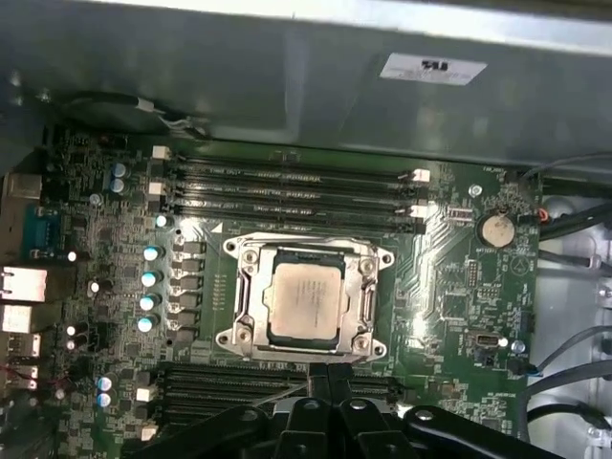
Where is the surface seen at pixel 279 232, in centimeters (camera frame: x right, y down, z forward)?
(-1.5, -0.1, 23.1)

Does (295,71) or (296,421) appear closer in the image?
(296,421)

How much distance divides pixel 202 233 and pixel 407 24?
17.6cm

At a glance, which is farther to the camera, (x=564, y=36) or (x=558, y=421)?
(x=558, y=421)

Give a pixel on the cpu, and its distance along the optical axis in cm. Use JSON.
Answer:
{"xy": [304, 301], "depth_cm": 22.4}

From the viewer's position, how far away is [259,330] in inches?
8.84

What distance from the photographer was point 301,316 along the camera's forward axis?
0.737ft

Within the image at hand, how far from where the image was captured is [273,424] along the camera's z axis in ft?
0.347

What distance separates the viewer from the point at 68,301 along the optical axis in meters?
0.227

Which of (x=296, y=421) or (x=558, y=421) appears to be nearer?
(x=296, y=421)

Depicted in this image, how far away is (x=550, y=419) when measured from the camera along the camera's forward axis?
253mm

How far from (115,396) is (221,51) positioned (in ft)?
0.692

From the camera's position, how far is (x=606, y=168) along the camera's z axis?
227mm

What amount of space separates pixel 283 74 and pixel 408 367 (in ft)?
0.617

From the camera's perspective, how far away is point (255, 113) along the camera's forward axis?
0.184 metres

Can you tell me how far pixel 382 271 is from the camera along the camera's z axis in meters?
0.235

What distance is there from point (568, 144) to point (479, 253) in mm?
79

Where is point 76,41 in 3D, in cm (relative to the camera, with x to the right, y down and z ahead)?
(-6.8, -5.7, 11.1)
